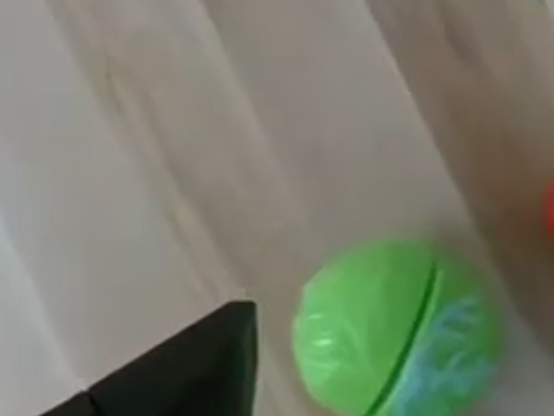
How far off is the surface at (x=148, y=104) from whoever took this picture? Tell me briefly. Roughly 21.9 centimetres.
What's the z-distance of the surface at (x=92, y=323) from the camera? Tell me briefly. Estimated at 22.9 centimetres.
Work out how far the surface at (x=208, y=68) is from the surface at (x=92, y=323). Tell me briefly. Estimated: 8.5 centimetres.
closer to camera: the surface at (x=418, y=218) or the surface at (x=7, y=352)? Tell me briefly. Closer: the surface at (x=418, y=218)
Is the surface at (x=546, y=50) at a shallower depth than the surface at (x=208, y=68)? yes
what is distance between the surface at (x=7, y=352) and the surface at (x=148, y=104)
Tell me briefly. It comes to 9.1 centimetres.
what is distance between the surface at (x=418, y=218) and the surface at (x=546, y=50)
Tell me briefly. approx 5.6 centimetres
How far does the surface at (x=83, y=14) lie from the point of view of this shot? Tell me briefly. I'd estimate 22.3 centimetres.
